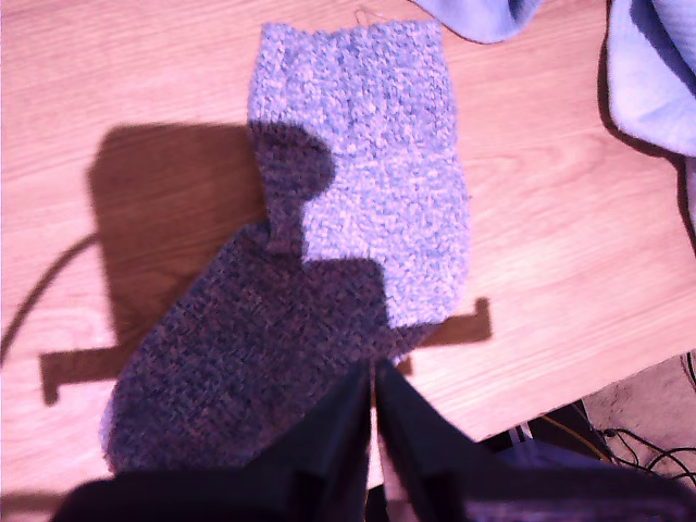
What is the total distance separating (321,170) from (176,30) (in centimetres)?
8.5

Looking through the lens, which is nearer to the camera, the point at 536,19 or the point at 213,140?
the point at 213,140

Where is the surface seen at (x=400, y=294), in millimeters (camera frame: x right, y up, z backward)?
(19, -12, -208)

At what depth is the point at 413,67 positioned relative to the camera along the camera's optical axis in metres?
0.209

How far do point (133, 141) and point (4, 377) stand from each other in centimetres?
10.2

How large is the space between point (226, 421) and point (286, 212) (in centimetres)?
8.3

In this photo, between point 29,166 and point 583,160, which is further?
point 583,160

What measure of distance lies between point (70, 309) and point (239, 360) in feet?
0.223

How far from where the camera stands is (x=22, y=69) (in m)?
0.193

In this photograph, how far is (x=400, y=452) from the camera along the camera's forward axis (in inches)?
3.54

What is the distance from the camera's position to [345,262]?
0.205 meters

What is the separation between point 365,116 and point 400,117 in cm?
1.4

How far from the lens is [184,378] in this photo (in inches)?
7.32

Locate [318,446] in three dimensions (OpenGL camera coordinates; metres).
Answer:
(-0.007, -0.032, -0.087)

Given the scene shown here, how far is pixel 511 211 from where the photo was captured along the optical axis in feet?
0.756

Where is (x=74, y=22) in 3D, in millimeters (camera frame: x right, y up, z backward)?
(-113, 98, -198)

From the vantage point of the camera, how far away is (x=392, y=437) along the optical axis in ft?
0.324

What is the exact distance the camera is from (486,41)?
0.751 feet

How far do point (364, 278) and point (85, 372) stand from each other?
0.115m

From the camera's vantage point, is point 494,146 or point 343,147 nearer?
point 343,147

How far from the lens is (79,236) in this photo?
194 mm
